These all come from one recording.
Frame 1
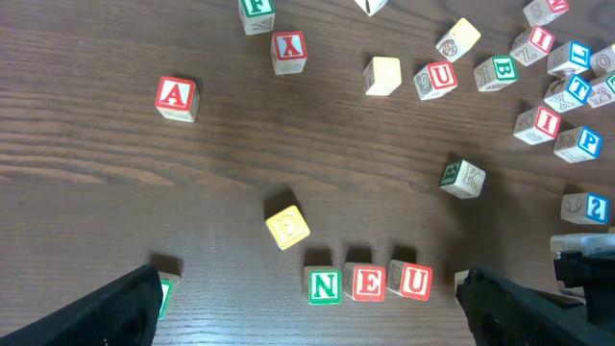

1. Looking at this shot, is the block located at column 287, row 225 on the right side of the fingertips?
no
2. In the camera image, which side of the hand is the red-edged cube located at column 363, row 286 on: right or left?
right
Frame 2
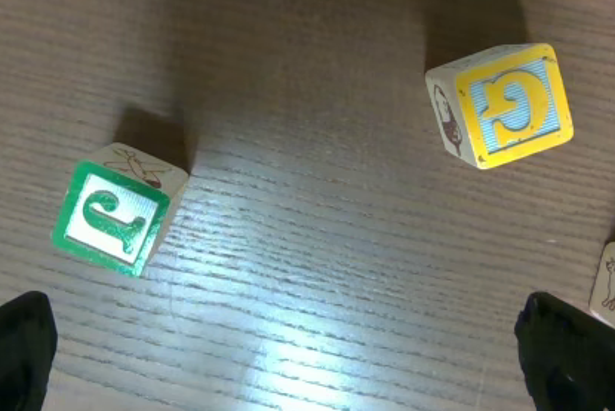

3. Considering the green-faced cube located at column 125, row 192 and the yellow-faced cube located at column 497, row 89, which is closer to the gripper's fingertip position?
the green-faced cube
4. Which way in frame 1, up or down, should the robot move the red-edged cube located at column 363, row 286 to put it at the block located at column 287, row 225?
up
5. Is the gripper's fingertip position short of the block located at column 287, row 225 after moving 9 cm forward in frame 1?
yes
